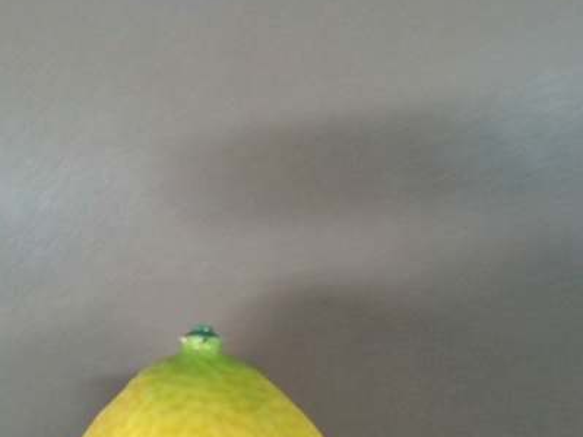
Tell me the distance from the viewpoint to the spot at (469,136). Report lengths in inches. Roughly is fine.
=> approximately 8in
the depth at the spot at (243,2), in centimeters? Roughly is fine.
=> approximately 19cm
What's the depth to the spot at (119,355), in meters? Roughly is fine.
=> approximately 0.19m
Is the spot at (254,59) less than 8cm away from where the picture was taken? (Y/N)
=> N
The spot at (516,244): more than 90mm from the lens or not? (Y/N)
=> Y
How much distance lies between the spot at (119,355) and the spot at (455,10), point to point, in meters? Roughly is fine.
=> approximately 0.16m
